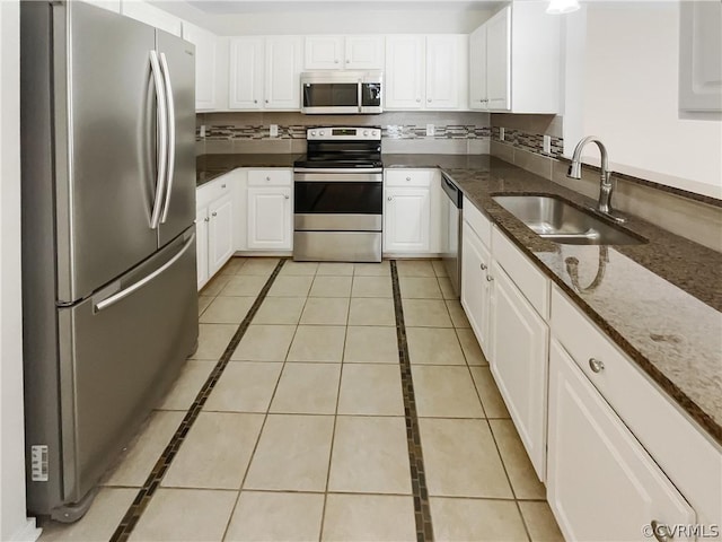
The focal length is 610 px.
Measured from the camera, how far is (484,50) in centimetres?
470

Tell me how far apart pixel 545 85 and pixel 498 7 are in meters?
1.74

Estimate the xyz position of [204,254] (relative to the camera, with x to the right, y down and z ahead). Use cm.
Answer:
(-109, -11, 425)

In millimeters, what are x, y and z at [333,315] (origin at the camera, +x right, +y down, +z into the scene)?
(-180, 291, 3973)

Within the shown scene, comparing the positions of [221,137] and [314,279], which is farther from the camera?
[221,137]

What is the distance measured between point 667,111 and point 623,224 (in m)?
1.24

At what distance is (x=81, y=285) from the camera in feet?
6.08

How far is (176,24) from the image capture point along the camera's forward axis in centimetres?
423

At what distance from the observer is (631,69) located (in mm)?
3336

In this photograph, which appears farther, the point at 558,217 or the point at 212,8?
the point at 212,8

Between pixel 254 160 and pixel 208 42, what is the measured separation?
105 cm

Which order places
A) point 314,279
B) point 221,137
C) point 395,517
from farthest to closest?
point 221,137 → point 314,279 → point 395,517

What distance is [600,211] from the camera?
8.89 ft

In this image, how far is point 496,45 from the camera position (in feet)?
14.0

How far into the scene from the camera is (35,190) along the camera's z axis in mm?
1761

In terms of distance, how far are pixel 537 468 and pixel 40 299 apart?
1625 mm

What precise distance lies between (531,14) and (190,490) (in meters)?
3.42

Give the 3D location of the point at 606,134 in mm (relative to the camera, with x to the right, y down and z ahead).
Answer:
(1386, -768, 3439)

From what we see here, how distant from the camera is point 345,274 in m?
5.00

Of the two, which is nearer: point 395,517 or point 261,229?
point 395,517

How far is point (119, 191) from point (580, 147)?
1.78 meters

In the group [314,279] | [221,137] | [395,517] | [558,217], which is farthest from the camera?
[221,137]

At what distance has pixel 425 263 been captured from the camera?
5.39 m
